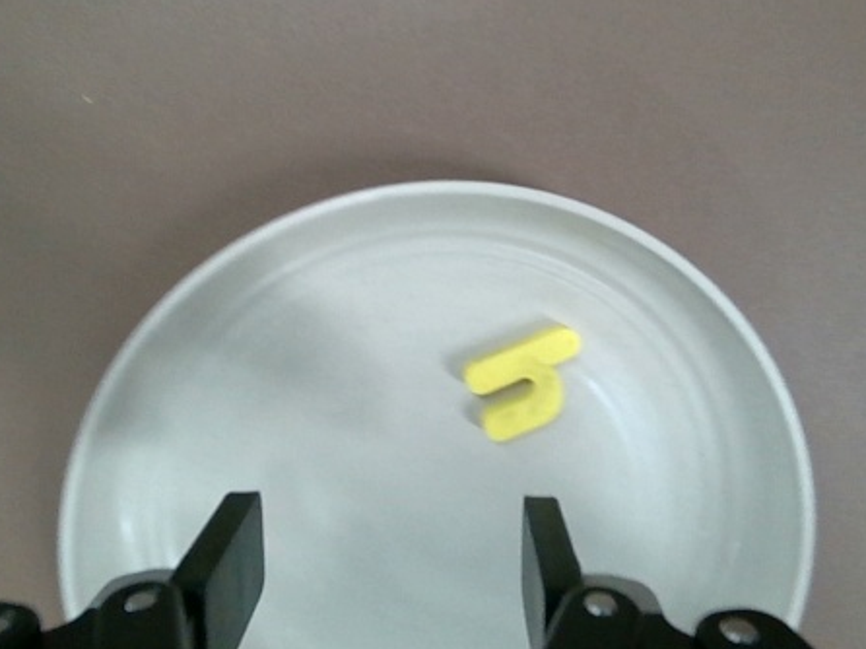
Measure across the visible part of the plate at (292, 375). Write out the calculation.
Actual size ≈ 19.1 cm
Edge pixels: (72, 453), (806, 453)
Size in the image = 806 - 72 = 734 px
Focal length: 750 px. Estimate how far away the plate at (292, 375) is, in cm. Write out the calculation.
Distance = focal length * actual size / size in the image = 750 * 19.1 / 734 = 19.5 cm
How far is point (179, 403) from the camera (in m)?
0.203
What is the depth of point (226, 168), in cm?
20.4
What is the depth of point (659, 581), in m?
0.225
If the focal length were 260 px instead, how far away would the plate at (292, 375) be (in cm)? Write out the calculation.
Distance = focal length * actual size / size in the image = 260 * 19.1 / 734 = 6.8 cm
